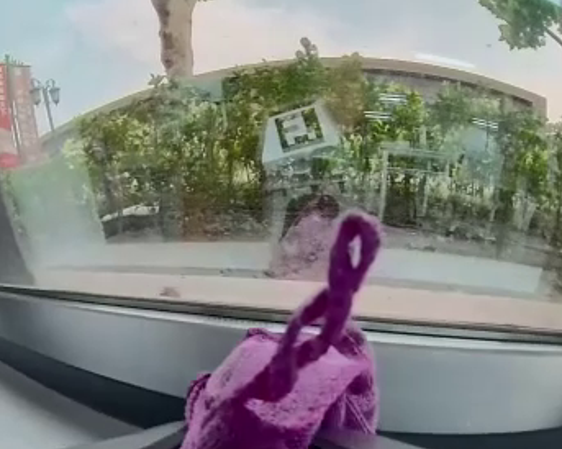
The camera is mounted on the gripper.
Relative to the camera, the spot at (364, 448) sits at a depth of 5.7 centimetres.
Measured from the camera, the spot at (254, 397) is 6.9 centimetres away.
The distance from the camera to the spot at (123, 448) is 4.7 centimetres.
The depth at the spot at (266, 436) is 5.9 centimetres.
Measured from the camera, the spot at (200, 433) is 6.2 centimetres away.
